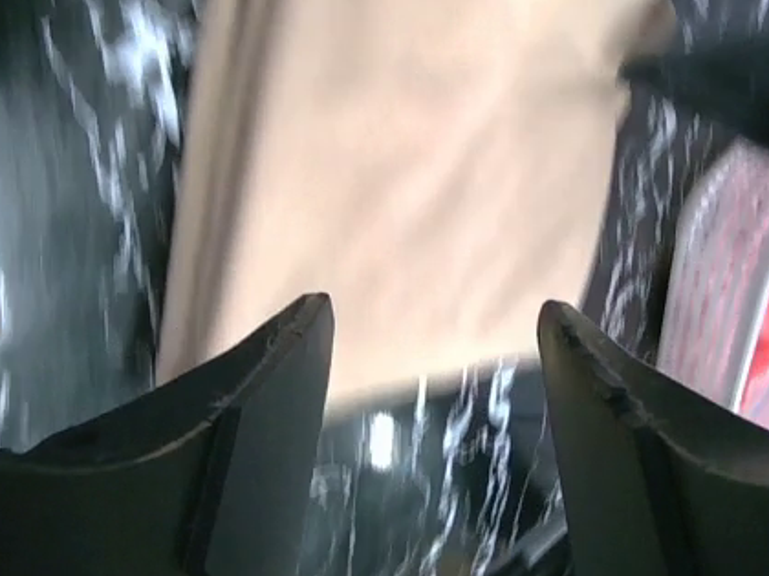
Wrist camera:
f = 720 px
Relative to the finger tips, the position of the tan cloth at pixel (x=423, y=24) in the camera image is higher.
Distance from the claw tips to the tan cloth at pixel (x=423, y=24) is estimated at 12.4 centimeters.
